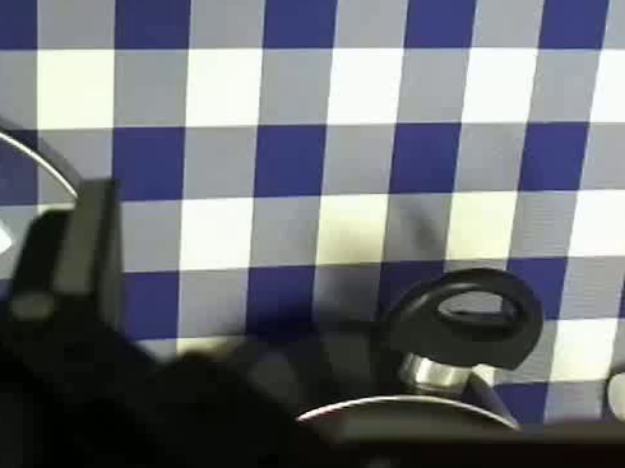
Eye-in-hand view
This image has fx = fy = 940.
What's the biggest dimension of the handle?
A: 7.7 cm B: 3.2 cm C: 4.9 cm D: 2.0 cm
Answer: A
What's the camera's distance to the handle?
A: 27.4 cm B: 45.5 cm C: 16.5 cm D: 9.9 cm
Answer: B
